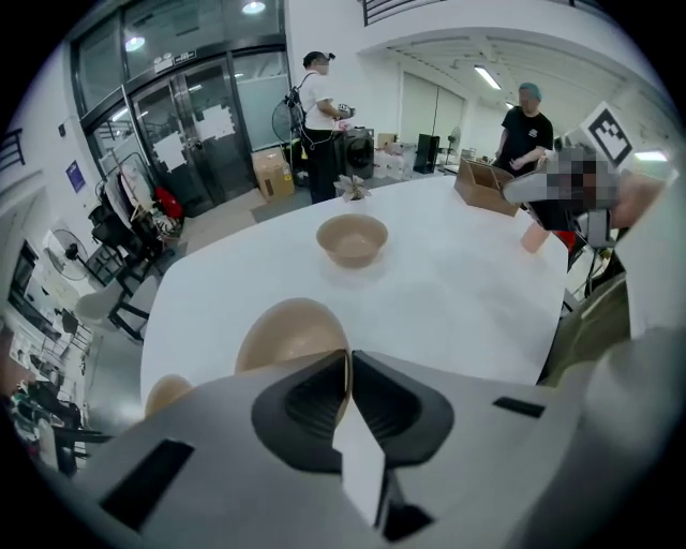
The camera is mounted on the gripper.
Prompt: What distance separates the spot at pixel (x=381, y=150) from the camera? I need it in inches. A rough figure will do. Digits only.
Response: 101

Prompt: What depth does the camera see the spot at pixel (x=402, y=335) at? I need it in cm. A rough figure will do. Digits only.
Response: 20

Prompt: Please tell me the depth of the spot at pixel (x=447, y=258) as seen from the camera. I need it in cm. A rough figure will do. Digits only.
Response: 28

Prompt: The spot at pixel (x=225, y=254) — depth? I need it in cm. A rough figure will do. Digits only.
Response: 32

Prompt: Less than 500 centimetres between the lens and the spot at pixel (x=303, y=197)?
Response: Yes

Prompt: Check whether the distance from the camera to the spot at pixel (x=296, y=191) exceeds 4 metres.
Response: No

